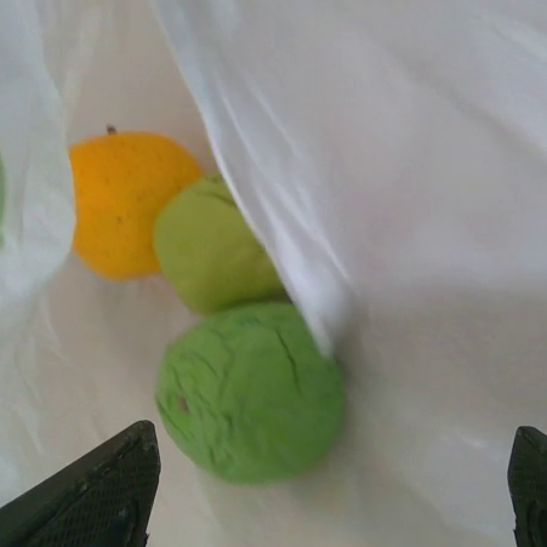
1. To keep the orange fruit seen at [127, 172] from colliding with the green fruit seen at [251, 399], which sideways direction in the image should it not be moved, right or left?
right
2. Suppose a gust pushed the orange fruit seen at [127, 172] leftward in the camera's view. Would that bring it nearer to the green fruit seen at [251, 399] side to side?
no
